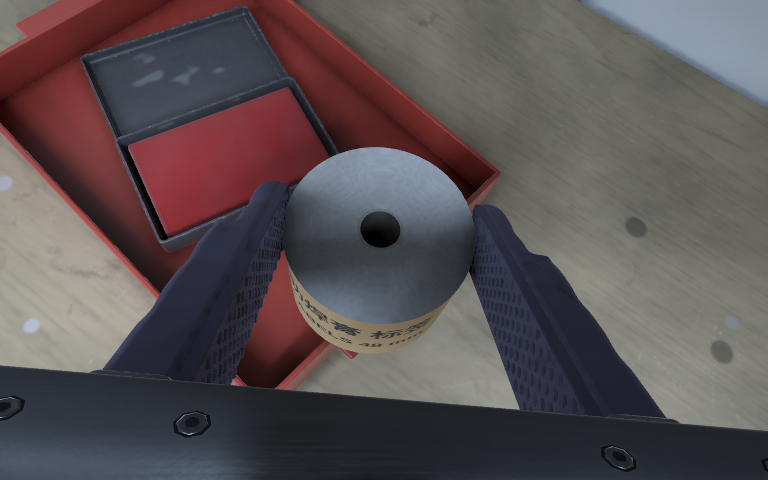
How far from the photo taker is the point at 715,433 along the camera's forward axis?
0.080 m

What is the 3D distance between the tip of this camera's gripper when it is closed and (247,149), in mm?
129

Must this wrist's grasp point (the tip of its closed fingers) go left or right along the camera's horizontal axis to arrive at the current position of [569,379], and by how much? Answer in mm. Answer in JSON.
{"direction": "right", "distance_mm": 40}

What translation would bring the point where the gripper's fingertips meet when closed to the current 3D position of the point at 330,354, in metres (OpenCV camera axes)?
(-0.027, 0.068, 0.070)

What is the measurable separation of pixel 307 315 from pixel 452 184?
0.262 feet

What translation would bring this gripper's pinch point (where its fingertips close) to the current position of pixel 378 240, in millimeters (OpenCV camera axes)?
(-1, 7, 15)

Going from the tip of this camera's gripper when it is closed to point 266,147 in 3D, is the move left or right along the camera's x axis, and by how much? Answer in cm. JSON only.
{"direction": "left", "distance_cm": 6.6}

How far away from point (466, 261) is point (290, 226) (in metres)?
0.066

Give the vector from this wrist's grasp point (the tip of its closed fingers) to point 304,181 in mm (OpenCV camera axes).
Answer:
(-29, -15, -8)

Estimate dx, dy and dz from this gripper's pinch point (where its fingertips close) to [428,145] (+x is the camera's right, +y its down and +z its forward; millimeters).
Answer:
(30, -52, 120)

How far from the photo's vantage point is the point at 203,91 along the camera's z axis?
32.7cm

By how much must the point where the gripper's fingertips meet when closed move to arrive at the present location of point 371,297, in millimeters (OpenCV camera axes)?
(-3, 28, -24)

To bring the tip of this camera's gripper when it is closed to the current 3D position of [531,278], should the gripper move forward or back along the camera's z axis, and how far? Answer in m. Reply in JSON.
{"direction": "back", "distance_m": 0.061}

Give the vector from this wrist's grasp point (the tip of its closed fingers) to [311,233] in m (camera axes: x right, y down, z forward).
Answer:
(-0.025, 0.005, -0.016)

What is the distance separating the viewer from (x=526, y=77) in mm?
366

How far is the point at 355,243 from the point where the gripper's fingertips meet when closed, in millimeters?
20

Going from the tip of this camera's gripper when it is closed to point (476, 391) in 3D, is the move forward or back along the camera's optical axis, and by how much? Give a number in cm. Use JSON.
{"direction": "forward", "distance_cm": 7.0}

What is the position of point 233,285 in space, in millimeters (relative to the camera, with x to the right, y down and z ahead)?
(-36, 11, 125)

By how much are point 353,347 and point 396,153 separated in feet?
0.271

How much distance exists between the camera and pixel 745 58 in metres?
0.371
